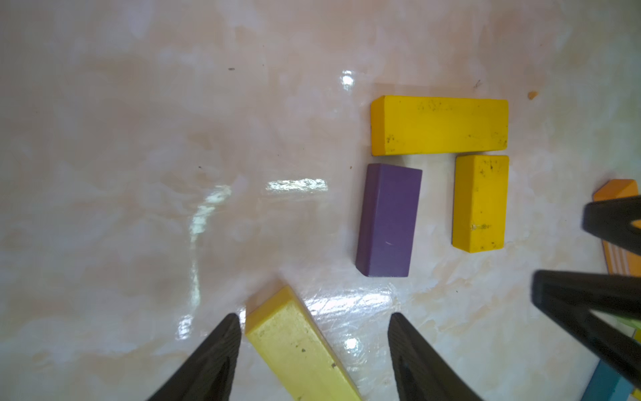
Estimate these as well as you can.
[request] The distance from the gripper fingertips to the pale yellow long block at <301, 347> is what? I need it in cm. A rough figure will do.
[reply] about 3 cm
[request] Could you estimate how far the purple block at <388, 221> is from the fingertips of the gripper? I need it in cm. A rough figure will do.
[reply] about 6 cm
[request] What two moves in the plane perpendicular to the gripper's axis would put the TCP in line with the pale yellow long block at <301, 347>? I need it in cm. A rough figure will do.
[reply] left by 1 cm; down by 3 cm
